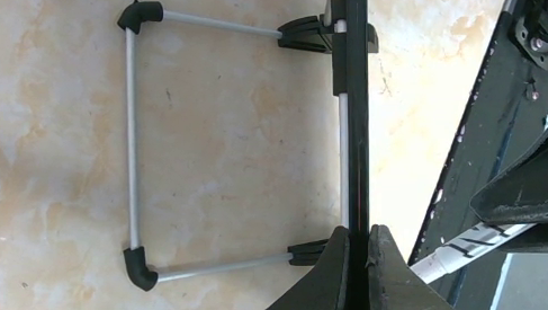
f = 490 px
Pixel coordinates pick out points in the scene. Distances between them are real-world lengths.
A straight line from point [150, 112] to point [116, 73] would be 0.026 meters long.
The straight-line distance between point [491, 290] and point [72, 35] is 0.400 meters.
Of point [379, 6] and point [116, 73], the camera is closer to point [116, 73].
Given point [150, 112] and point [491, 290], the farther one from the lens is point [491, 290].
In camera coordinates, point [72, 35] has a depth of 0.275 meters.
Along the camera's viewing axis, point [84, 25] is 0.277 meters out.
The camera sees point [237, 250] at a depth of 0.316 meters.
